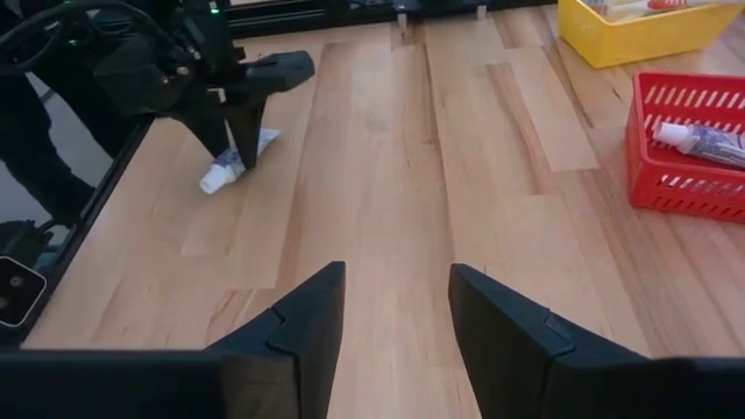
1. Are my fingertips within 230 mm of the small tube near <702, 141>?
No
